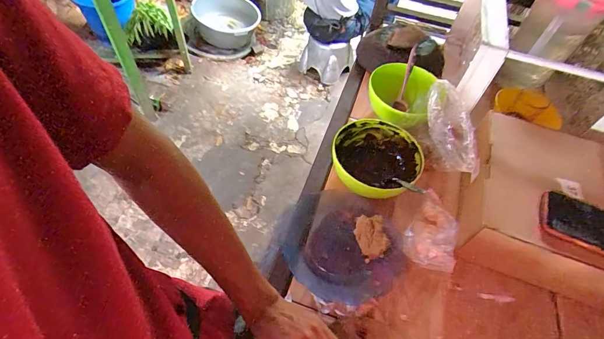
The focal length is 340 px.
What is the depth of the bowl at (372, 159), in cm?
60.4
